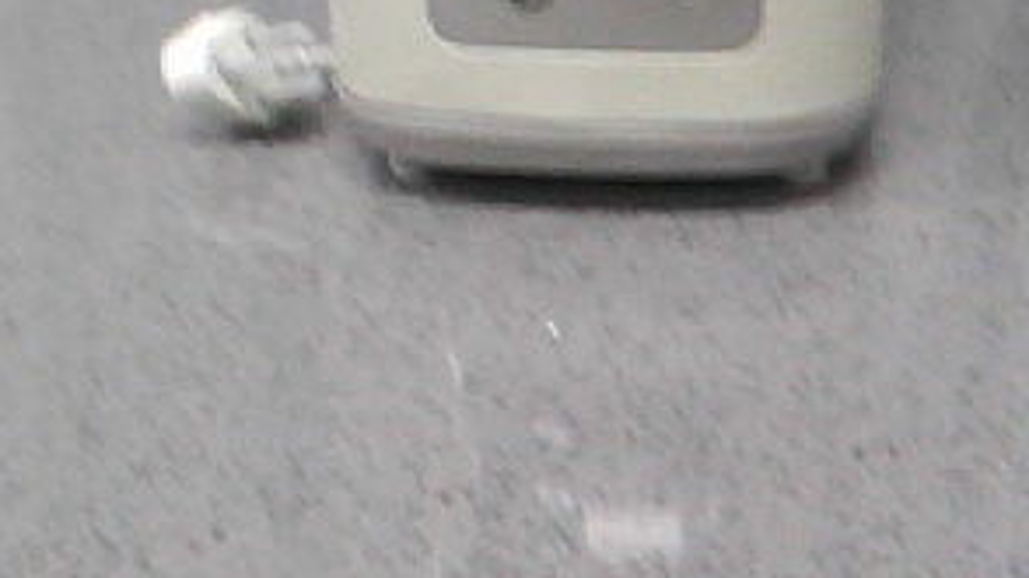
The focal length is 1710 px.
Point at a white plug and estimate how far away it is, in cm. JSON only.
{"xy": [243, 71], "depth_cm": 48.7}
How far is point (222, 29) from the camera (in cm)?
48.6
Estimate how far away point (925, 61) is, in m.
0.571
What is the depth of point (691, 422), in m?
0.363
